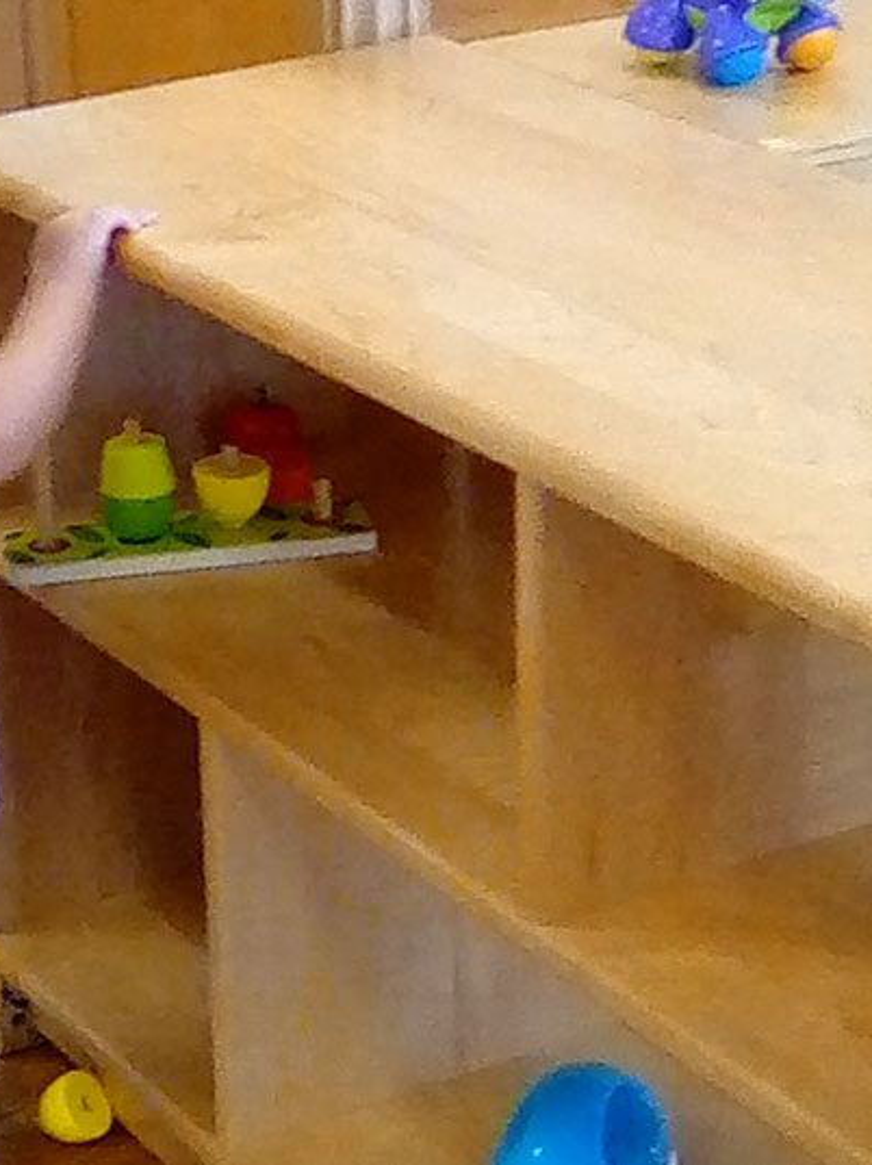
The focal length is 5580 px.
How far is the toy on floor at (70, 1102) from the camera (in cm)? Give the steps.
Endpoints: (37, 1109), (113, 1109)
Actual size: about 5.0 cm
Apparent size = 113 - 37 = 76 px
Depth = focal length * actual size / apparent size = 5580 * 5.0 / 76 = 367.1 cm
